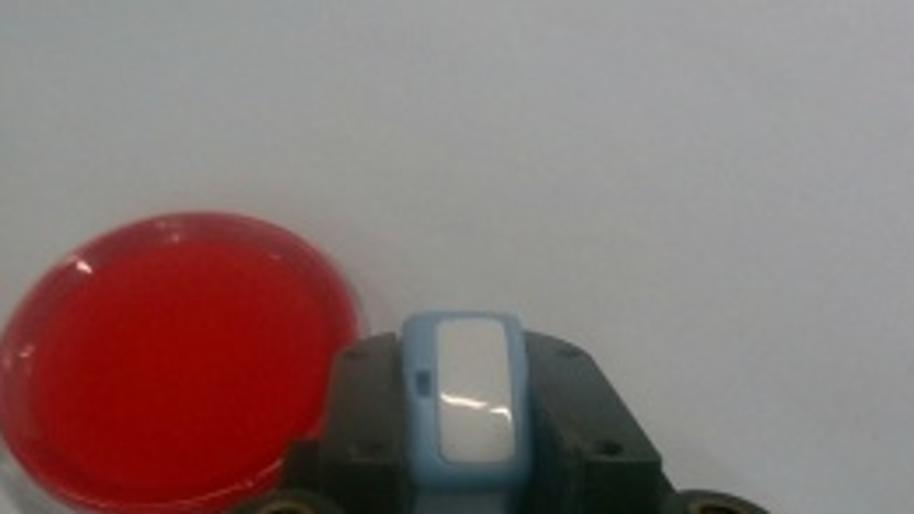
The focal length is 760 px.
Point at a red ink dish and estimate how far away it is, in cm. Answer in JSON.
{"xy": [176, 358], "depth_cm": 15.9}
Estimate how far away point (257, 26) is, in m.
0.244
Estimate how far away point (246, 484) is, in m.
0.143
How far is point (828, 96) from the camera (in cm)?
22.3
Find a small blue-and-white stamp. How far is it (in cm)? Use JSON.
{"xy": [460, 445], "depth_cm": 8.6}
